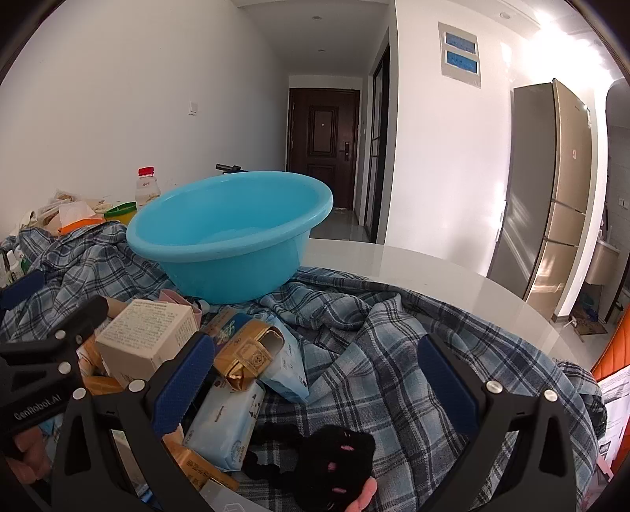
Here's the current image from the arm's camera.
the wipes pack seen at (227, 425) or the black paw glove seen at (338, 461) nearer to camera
black paw glove
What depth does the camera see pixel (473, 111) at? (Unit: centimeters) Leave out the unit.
118.0
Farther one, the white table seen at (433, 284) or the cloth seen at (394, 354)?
white table
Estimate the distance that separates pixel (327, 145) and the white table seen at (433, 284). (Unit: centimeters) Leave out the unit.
384.4
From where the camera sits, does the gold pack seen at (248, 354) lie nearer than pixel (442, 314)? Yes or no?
Yes
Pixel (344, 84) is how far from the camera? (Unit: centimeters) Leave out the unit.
318.0
